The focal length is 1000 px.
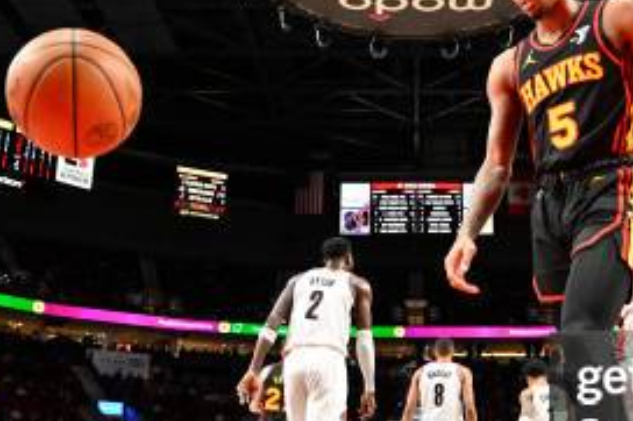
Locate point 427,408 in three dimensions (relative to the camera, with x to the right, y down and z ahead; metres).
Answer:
(0.89, 1.59, 7.93)

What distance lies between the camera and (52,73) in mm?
5936

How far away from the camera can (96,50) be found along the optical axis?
6.01m

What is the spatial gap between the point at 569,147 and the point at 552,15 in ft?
1.81

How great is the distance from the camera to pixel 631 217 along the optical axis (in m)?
3.23

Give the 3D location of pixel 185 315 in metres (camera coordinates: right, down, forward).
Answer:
(-3.85, 3.11, 30.16)

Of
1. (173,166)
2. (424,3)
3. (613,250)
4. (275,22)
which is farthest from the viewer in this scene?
(173,166)

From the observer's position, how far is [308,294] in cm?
608

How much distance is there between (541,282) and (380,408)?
27224mm

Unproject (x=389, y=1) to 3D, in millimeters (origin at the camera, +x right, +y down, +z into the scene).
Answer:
(734, -2069, 9938)

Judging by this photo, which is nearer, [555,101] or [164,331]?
[555,101]

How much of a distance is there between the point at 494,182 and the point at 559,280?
567 mm

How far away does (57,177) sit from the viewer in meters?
24.2

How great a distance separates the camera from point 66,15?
17668 mm

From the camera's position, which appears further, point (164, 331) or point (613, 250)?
point (164, 331)

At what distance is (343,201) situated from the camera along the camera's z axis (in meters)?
24.0

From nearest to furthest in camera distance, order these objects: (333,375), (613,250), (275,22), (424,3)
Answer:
(613,250) → (333,375) → (424,3) → (275,22)

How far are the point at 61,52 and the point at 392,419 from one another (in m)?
24.5

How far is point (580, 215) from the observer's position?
3.33 meters

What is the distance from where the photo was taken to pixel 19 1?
17172 mm

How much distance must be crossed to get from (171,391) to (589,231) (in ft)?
91.4

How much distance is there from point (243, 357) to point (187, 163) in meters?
6.85

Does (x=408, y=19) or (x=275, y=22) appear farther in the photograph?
(x=275, y=22)
